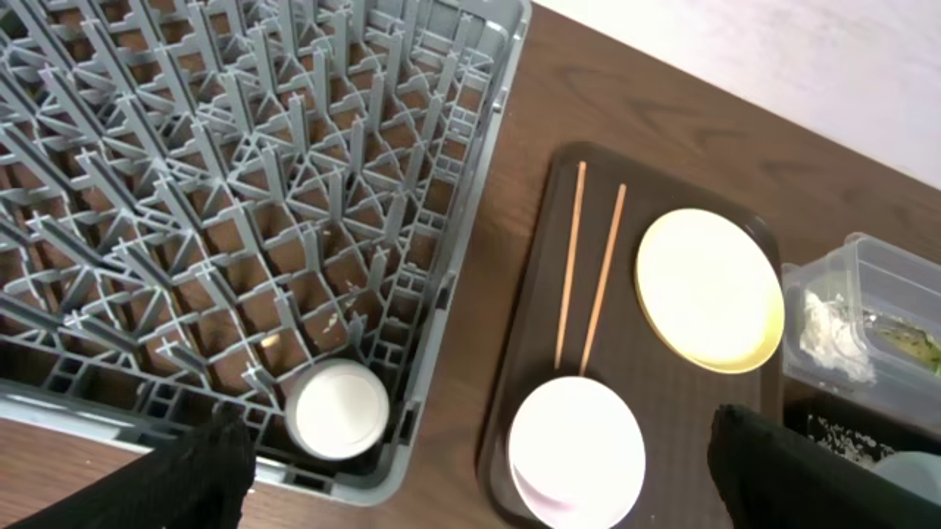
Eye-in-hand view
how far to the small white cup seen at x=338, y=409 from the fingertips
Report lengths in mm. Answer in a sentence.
Measured from the fingertips, the small white cup seen at x=338, y=409 is 229 mm away.
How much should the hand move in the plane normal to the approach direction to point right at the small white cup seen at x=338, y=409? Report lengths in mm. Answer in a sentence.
The sideways and vertical offset from the gripper's axis to the small white cup seen at x=338, y=409 is 85 mm to the left and 141 mm down.
